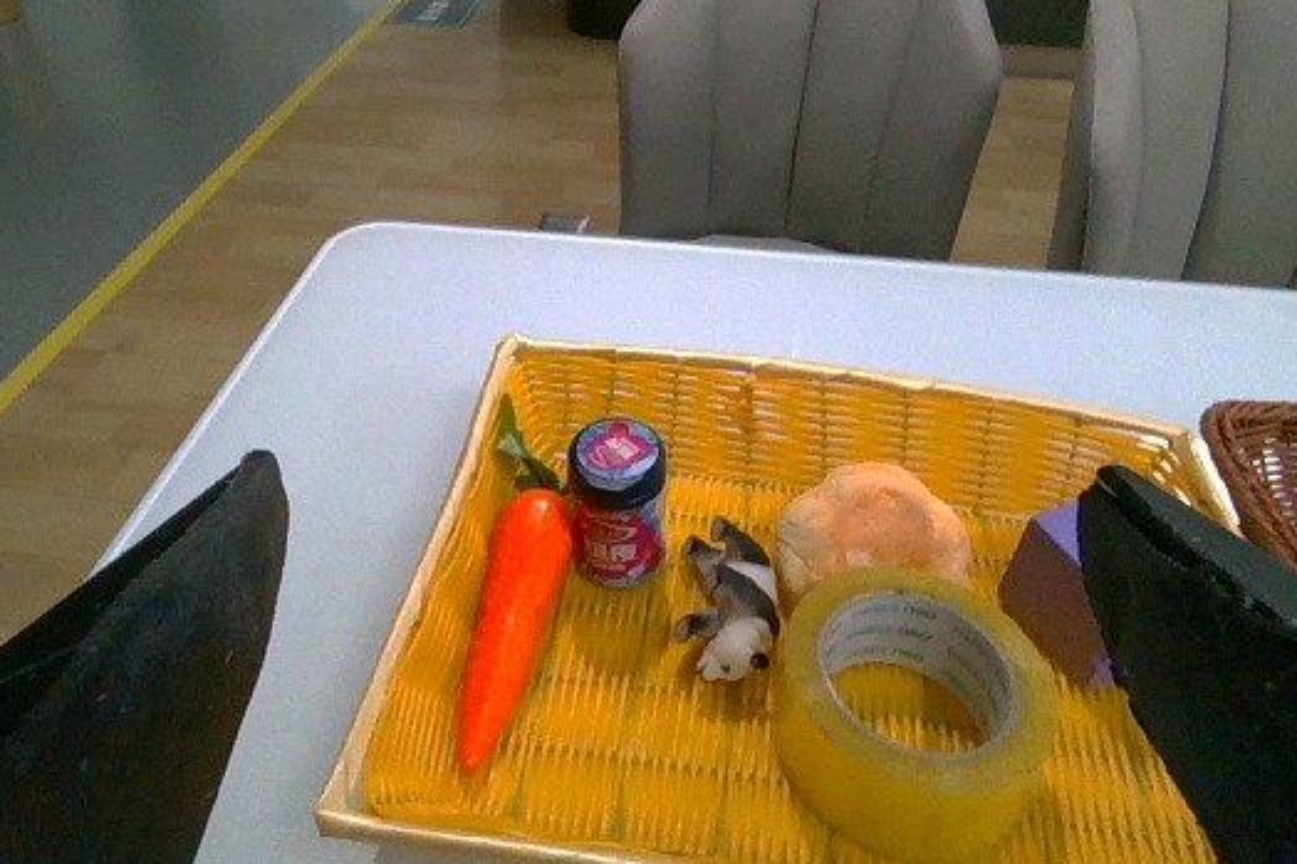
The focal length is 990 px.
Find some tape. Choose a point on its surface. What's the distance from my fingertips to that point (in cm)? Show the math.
Where the fingertips would meet: at (668, 493), depth ≈ 10.2 cm
Tape: at (926, 805), depth ≈ 36.0 cm
Forward = object depth - fingertip depth = 36.0 - 10.2 = 25.8 cm
Right of the fingertips ≈ 11.8 cm
Down from the fingertips ≈ 17.0 cm
Total distance = sqrt(forward^2 + right^2 + down^2) = sqrt(25.8^2 + 11.8^2 + 17.0^2) = 33.1 cm
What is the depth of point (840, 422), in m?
0.550
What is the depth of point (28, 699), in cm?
6.6
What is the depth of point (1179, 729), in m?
0.084
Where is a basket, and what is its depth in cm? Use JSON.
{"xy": [1295, 464], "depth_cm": 53.2}
